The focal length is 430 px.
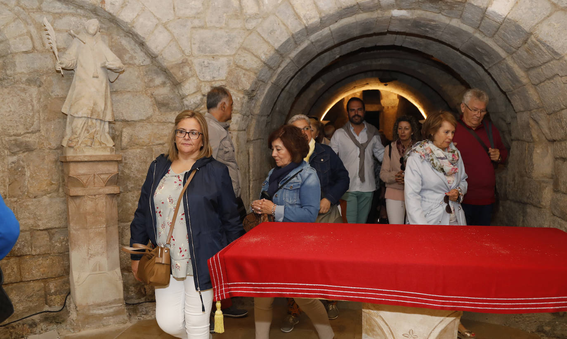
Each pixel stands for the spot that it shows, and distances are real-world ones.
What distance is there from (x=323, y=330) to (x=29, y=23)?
3.32 meters

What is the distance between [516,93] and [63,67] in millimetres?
3874

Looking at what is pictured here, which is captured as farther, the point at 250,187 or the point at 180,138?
the point at 250,187

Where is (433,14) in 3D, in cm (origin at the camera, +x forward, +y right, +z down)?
(378, 132, -137)

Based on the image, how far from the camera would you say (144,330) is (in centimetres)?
334

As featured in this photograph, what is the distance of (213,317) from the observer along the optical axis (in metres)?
3.41

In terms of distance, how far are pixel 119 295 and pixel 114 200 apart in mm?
786

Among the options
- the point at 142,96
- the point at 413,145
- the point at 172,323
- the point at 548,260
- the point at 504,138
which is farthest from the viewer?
the point at 504,138

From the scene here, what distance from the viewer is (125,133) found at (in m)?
3.84

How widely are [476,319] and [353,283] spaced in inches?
83.3

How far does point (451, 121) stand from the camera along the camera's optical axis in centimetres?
278

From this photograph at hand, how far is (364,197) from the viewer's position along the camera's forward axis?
4340 millimetres

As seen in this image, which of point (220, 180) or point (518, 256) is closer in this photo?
point (518, 256)

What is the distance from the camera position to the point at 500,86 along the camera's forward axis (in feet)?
13.4

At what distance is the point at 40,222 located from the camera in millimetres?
3678

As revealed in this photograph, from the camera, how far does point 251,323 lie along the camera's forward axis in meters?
3.34

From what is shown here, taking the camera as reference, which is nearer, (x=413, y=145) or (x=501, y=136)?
(x=413, y=145)

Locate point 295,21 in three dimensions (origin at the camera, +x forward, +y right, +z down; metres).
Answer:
(3.65, 0.10, -1.26)

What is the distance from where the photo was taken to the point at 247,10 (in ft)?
12.1

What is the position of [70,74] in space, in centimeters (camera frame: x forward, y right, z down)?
(368, -182, -81)

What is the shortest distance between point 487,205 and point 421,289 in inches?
89.0

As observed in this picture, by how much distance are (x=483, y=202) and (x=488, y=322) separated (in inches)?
37.4

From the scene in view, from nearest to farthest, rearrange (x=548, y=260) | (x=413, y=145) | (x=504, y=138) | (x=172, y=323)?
1. (x=548, y=260)
2. (x=172, y=323)
3. (x=413, y=145)
4. (x=504, y=138)
